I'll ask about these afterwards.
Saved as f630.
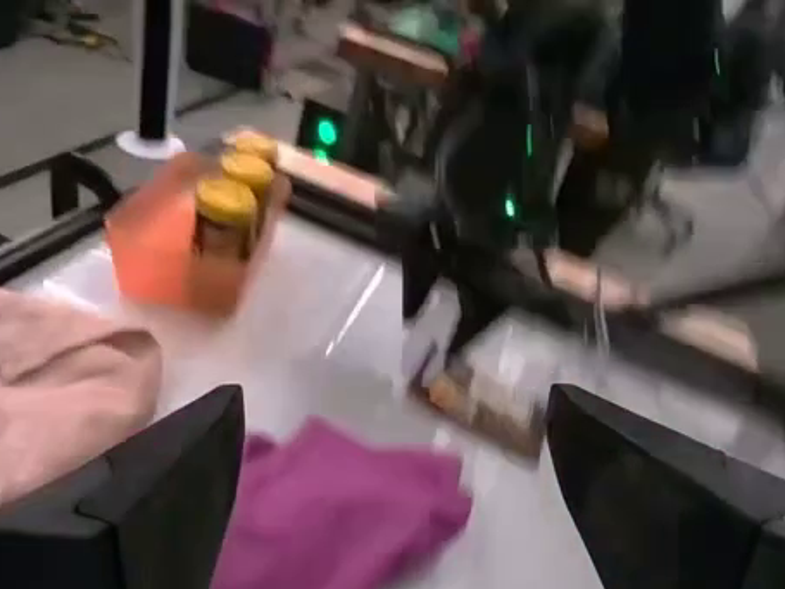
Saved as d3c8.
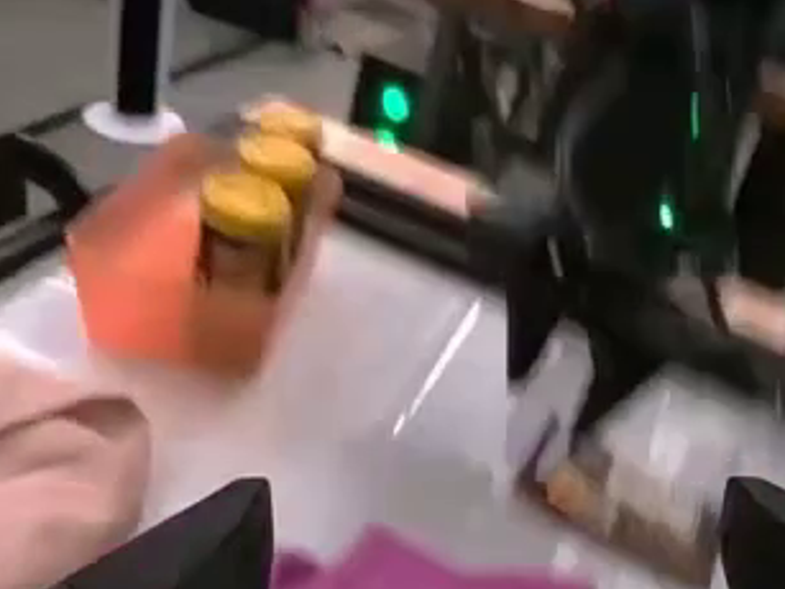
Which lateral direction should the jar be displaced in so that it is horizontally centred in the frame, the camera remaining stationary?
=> right
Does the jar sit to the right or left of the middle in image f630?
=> left
